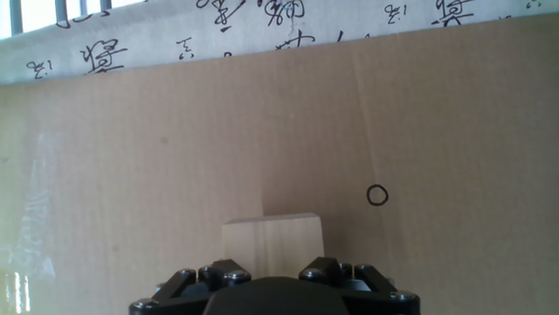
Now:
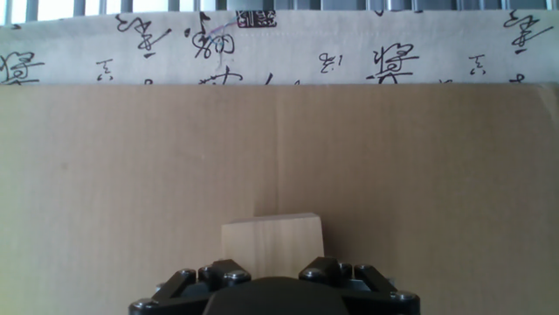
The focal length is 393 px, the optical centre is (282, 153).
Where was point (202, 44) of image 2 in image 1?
[274, 11]
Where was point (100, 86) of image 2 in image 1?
[183, 63]
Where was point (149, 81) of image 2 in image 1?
[228, 54]
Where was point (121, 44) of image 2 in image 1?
[199, 21]
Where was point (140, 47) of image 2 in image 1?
[216, 22]
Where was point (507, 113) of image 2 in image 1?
out of view
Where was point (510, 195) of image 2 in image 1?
out of view
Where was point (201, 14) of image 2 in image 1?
out of view
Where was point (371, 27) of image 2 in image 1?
out of view
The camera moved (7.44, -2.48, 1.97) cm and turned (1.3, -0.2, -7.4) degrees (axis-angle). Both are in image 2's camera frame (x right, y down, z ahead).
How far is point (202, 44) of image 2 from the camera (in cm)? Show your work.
Same point in image 1: (274, 11)
Lens distortion: small
Without the rotation = (274, 11) rotated by (-1.3, 0.2, 7.4) degrees = (293, 21)
Parallax in x = 293 - 202 = 91 px
Pixels from centre = 293 - 282 = 11 px
Depth = (focal length * move right - pixels from centre * move ahead) / parallax = (393 * 7.44 - 11 * 1.97) / 91 = (2923.92 - 21.67) / 91 = 2902.25 / 91 = 31.9 cm
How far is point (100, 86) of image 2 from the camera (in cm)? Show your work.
Same point in image 1: (183, 63)
Lens distortion: small
Without the rotation = (183, 63) rotated by (-1.3, 0.2, 7.4) degrees = (197, 61)
Parallax in x = 197 - 100 = 97 px
Pixels from centre = 197 - 282 = -85 px
Depth = (focal length * move right - pixels from centre * move ahead) / parallax = (393 * 7.44 - (-85) * 1.97) / 97 = (2923.92 - (-167.45)) / 97 = 3091.37 / 97 = 31.9 cm
